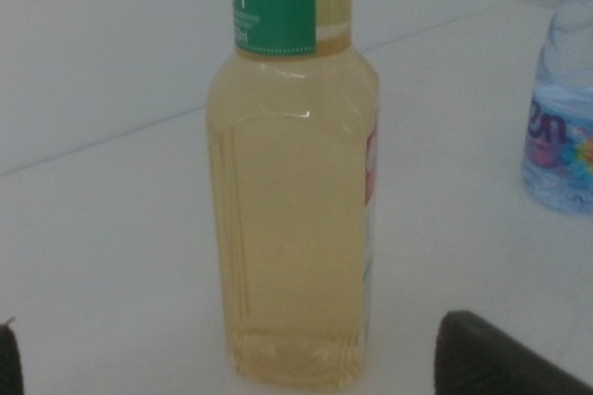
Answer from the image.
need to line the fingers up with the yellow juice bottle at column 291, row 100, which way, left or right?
Right, judging by the image.

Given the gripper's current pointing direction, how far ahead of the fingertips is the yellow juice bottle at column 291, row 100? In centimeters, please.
That'd be 12.2 cm.

